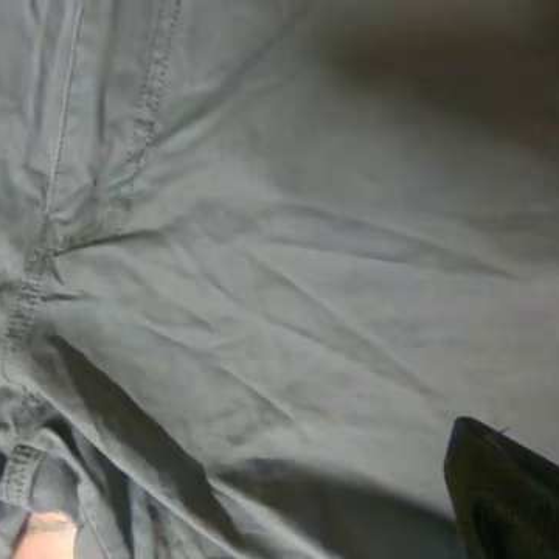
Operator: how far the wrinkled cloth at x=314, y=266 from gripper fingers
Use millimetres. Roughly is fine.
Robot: 143 mm.
